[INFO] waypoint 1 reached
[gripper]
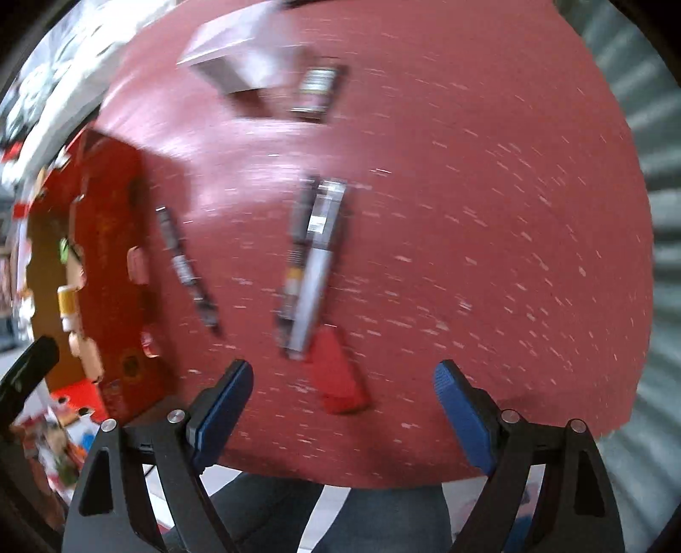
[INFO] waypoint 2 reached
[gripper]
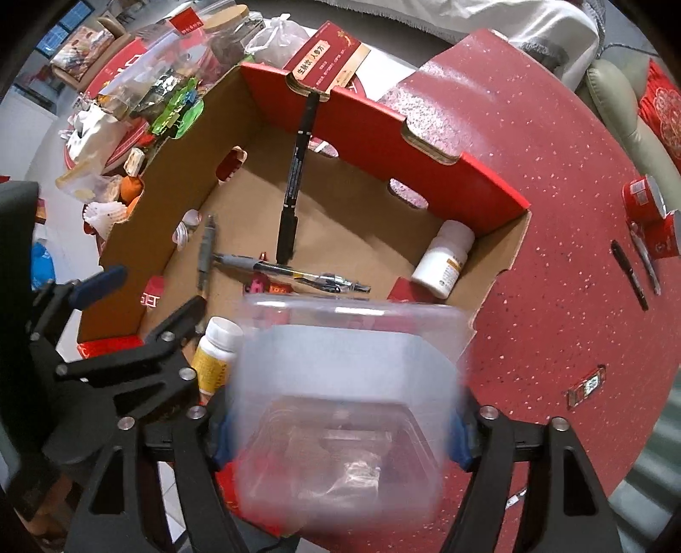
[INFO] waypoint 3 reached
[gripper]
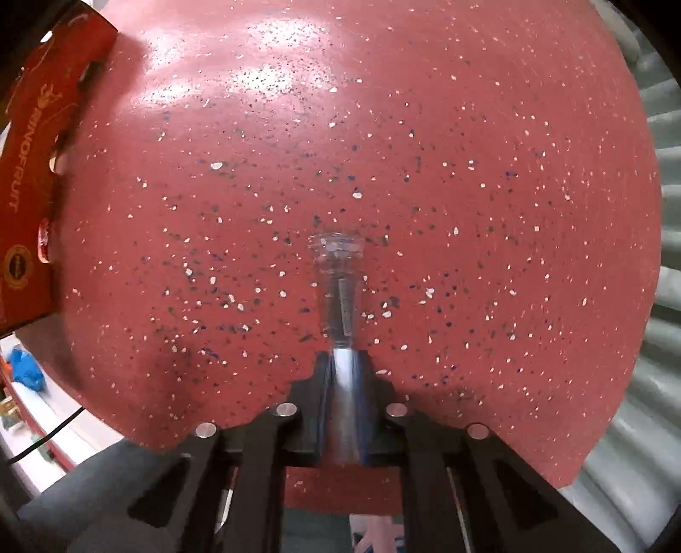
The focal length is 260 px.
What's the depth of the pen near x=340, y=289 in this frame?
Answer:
About 12.9 cm
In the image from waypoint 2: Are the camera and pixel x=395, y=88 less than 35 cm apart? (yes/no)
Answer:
Yes
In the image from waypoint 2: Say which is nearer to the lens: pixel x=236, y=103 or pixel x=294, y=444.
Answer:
Pixel x=294, y=444
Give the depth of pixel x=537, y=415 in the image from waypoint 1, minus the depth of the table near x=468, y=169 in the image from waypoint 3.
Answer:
8.7 cm
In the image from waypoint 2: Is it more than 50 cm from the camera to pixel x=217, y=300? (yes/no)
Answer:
No
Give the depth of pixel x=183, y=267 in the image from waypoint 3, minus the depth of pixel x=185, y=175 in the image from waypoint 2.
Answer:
-6.3 cm
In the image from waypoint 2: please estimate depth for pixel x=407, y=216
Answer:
About 21.5 cm
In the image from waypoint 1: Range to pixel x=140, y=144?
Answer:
About 21.6 cm
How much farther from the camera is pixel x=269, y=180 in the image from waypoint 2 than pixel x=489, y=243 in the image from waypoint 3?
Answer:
9.2 cm
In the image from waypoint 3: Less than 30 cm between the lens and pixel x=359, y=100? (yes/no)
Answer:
Yes
